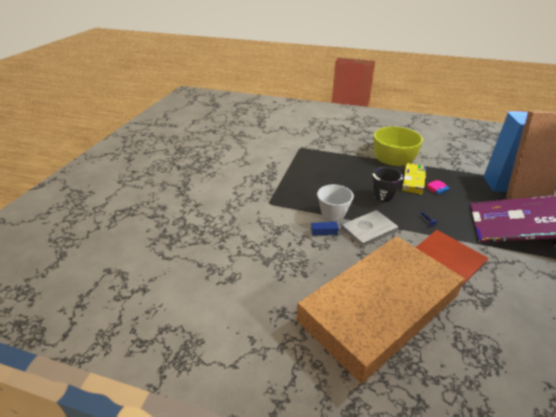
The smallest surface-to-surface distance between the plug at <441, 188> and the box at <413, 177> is 0.8 cm.
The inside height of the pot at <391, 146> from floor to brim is 4.5 cm.
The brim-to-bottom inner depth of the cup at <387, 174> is 5.0 cm.
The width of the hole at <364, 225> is 2.9 cm.
